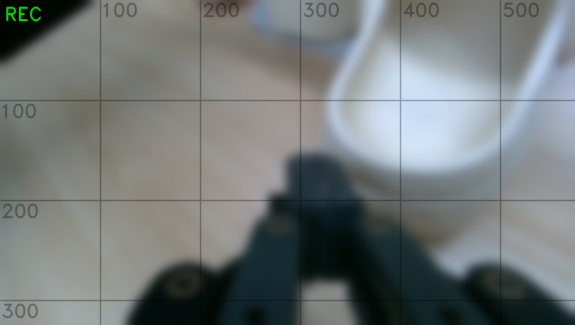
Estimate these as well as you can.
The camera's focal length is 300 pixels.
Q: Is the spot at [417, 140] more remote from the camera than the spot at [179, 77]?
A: no
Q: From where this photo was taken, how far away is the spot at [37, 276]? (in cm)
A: 19.0
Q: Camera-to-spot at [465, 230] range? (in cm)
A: 14.6
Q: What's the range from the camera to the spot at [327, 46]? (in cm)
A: 23.2
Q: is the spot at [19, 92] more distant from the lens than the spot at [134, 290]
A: yes
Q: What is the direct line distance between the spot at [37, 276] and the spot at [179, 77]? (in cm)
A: 18.2
